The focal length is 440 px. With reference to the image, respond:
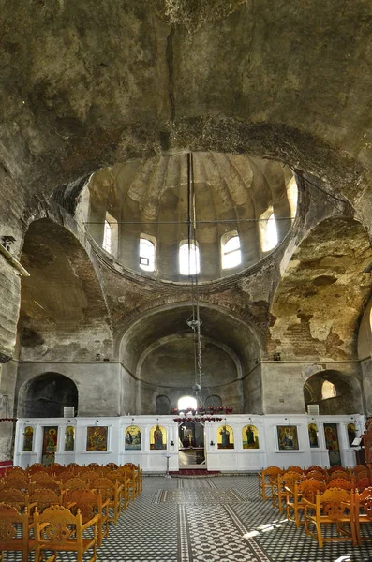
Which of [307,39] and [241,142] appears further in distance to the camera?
[241,142]

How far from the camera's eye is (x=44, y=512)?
17.1 feet

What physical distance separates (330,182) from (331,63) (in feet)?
7.29

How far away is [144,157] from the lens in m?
8.77

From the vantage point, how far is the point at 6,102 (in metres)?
6.76

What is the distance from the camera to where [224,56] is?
700 centimetres

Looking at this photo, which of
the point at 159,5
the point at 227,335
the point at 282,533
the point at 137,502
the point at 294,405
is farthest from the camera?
the point at 227,335

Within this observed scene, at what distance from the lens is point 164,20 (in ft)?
21.1

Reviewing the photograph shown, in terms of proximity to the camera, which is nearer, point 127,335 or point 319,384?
point 127,335

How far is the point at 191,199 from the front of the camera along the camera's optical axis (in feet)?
70.3

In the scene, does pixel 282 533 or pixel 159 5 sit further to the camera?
pixel 282 533

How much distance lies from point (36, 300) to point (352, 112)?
13758 millimetres

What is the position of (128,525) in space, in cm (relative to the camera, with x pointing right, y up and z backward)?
(-112, -481, -860)

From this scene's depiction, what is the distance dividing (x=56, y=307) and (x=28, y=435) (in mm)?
5453

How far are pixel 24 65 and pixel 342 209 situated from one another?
8.19 metres

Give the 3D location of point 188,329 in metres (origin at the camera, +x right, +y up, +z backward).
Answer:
(0.15, -2.65, -24.02)

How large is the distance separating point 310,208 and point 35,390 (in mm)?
14300

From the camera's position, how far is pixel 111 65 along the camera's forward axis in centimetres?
704

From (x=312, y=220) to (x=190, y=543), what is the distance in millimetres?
9373

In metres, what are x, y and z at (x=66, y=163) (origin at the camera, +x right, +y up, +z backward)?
(-2.28, 2.23, -8.32)

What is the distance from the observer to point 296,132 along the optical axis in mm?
7895

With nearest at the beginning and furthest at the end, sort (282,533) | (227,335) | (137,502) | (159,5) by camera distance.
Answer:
(159,5)
(282,533)
(137,502)
(227,335)

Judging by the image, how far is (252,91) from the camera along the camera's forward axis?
24.5 ft
